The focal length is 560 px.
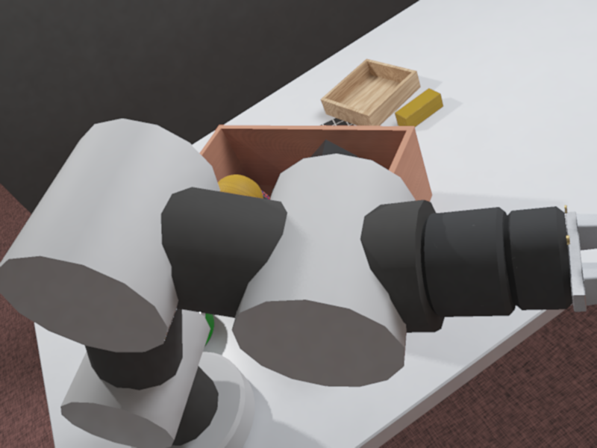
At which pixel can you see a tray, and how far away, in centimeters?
(370, 92), 95.1 centimeters

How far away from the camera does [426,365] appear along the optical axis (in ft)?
1.951

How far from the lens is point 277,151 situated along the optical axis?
80.5cm

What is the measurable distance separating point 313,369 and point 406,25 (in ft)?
2.804

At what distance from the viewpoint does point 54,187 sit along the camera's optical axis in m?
0.353

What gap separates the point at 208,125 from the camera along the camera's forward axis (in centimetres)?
131.6

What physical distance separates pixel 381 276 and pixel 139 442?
352mm

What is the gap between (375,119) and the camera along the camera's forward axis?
2.875ft

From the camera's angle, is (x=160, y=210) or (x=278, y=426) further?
(x=278, y=426)

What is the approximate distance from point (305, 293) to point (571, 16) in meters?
0.822

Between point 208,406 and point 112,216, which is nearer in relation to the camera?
point 112,216

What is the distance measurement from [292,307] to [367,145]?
43.8cm

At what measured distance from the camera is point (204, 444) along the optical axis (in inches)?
23.01

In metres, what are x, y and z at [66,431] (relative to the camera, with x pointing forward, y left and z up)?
(0.704, 0.292, -0.260)

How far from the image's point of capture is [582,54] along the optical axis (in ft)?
2.732

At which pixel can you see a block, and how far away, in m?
(419, 108), 0.840 m

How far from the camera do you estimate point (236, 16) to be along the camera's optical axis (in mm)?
1208

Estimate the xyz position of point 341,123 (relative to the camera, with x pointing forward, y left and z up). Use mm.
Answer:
(927, -71, 166)

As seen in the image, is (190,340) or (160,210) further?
(190,340)
